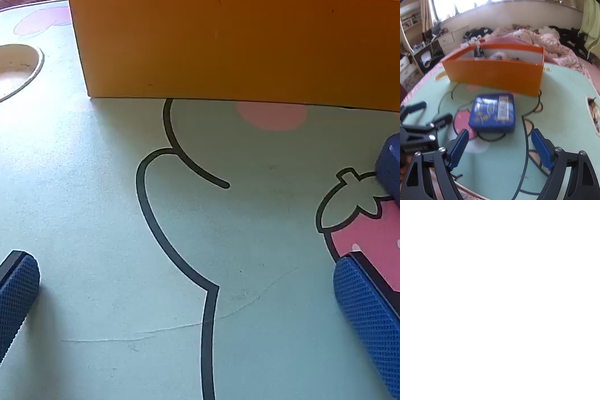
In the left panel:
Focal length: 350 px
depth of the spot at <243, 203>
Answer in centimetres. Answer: Somewhere near 13.5 centimetres.
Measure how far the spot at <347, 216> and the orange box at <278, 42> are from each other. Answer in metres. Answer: Looks like 0.083 metres.
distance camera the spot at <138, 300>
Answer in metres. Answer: Roughly 0.112 metres.
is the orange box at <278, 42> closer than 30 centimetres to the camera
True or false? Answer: true
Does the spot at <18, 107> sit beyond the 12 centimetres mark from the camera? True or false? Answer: true
